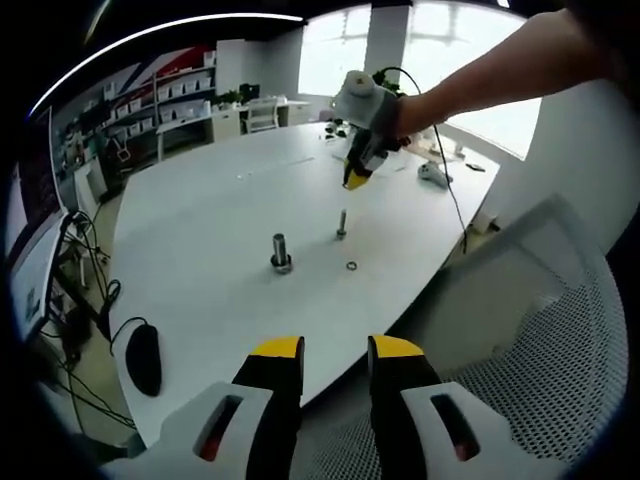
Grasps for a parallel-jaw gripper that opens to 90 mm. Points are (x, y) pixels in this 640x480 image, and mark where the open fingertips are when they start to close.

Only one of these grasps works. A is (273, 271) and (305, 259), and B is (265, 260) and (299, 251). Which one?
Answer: B

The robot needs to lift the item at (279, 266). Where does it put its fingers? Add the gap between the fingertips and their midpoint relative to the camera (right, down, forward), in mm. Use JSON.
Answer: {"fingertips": [[264, 255], [296, 248]], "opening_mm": 53, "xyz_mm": [-81, 16, 333]}

